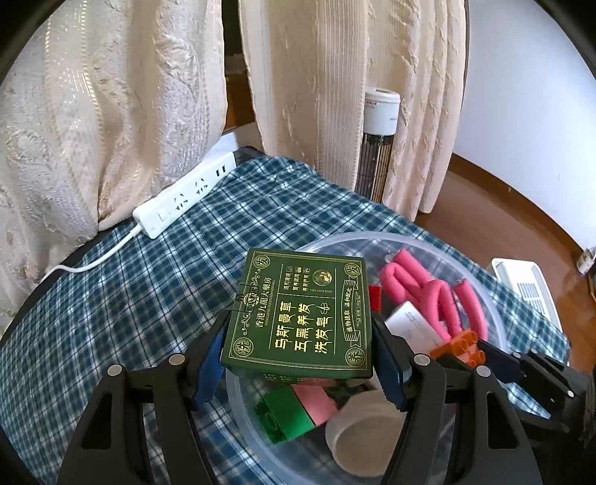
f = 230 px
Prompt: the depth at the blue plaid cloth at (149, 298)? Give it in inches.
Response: 8.3 in

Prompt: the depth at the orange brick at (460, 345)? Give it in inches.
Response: 4.2 in

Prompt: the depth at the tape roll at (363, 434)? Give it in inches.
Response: 3.8 in

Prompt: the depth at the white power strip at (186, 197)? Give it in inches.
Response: 11.8 in

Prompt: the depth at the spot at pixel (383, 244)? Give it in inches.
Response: 8.3 in

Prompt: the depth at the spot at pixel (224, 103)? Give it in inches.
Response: 10.3 in

